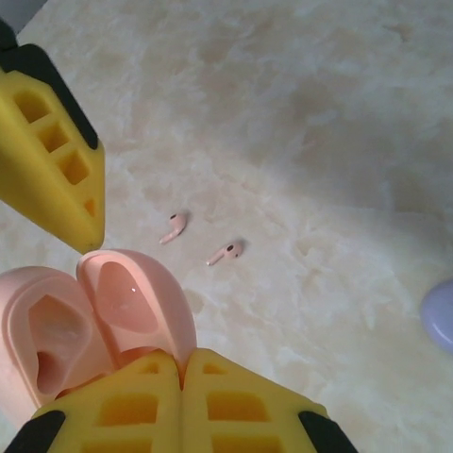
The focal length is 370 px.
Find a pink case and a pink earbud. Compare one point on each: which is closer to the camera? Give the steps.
Pink case: pixel (45, 332), depth ≈ 7.9 cm
Pink earbud: pixel (177, 221), depth ≈ 33.7 cm
Depths: 7.9 < 33.7
Closer: pink case
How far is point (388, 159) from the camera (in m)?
0.295
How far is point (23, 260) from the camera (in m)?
0.407
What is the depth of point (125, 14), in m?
0.496
